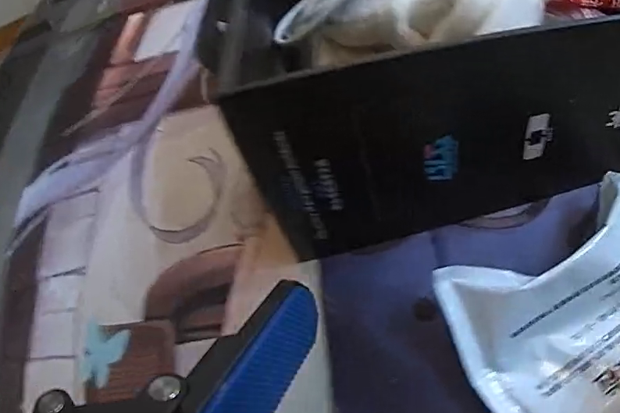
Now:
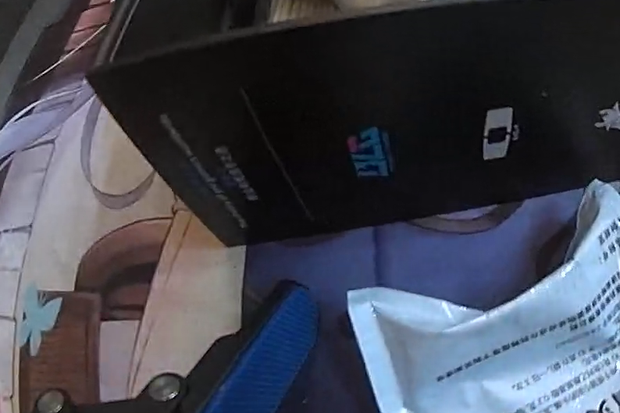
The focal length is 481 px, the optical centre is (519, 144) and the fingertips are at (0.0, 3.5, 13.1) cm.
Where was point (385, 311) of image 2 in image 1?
[464, 283]
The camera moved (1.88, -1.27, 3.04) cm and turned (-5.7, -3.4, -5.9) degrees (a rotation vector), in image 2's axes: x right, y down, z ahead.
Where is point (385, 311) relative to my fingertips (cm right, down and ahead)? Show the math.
In image 1: (464, 283)
Lens distortion: large, but it has little effect on this depth
Without the rotation = (464, 283) rotated by (5.7, 3.4, 5.9) degrees = (482, 227)
Shift in x = 482 − 385 = 97 px
Pixels from centre = 482 − 519 = -37 px
Depth = (focal length × move right − pixels from centre × move ahead) ÷ shift = (481 × 1.88 − (-37) × 3.04) ÷ 97 = (904.28 − (-112.48)) ÷ 97 = 1016.76 ÷ 97 = 10.5 cm
Right of the camera ≈ -3.1 cm
Down from the camera ≈ 3.9 cm
Offset = (right, down, depth) − fingertips = (-3.1, 3.9, 10.5) − (0.0, 3.5, 13.1) = (-3.1, 0.4, -2.6) cm
Would closing now pinch that exact spot? maybe
